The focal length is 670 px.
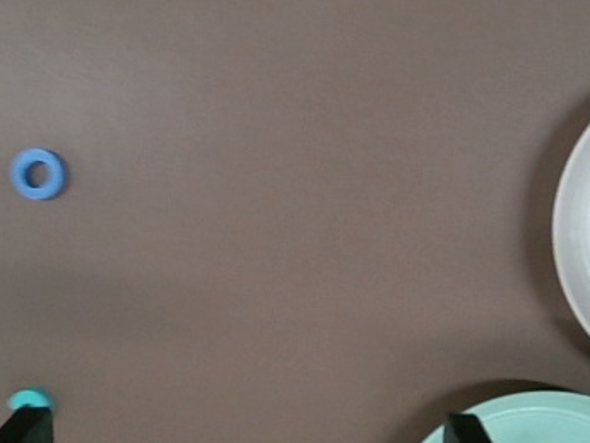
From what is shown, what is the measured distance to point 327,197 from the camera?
0.413 meters

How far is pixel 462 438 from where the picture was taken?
0.450ft

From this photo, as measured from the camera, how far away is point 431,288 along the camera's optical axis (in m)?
0.413

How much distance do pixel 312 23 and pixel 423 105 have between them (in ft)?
0.280

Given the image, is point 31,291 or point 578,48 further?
point 31,291

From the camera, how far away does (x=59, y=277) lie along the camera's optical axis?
432mm

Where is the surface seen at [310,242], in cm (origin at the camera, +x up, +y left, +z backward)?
(-1.3, -1.0, -41.7)

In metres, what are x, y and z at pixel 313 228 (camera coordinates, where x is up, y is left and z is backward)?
(-0.004, -0.012, -0.416)

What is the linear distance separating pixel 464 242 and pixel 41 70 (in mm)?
289

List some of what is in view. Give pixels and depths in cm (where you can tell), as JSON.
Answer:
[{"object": "blue ring letter", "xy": [38, 173]}, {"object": "small teal letter", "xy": [28, 401]}, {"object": "empty beige plate", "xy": [575, 224], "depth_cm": 39.1}]

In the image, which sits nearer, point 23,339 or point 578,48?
point 578,48

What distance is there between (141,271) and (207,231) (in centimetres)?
5.1

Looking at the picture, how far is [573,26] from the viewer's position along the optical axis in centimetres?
39.4

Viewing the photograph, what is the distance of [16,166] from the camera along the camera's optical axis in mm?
424

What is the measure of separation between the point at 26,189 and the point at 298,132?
0.179 metres

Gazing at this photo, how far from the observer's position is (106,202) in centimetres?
42.5

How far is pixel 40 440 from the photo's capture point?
0.145 meters

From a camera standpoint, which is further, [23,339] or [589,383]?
[23,339]
